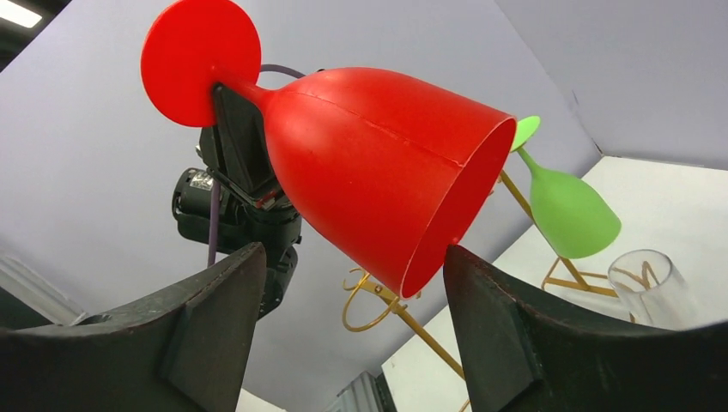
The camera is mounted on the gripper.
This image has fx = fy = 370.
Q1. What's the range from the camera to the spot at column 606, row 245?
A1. roughly 0.440 m

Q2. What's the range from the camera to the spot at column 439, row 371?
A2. roughly 0.724 m

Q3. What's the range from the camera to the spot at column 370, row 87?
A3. roughly 0.141 m

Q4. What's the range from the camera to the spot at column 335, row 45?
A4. roughly 0.712 m

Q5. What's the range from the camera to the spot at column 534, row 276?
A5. roughly 0.730 m

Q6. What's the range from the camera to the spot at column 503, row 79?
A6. roughly 0.782 m

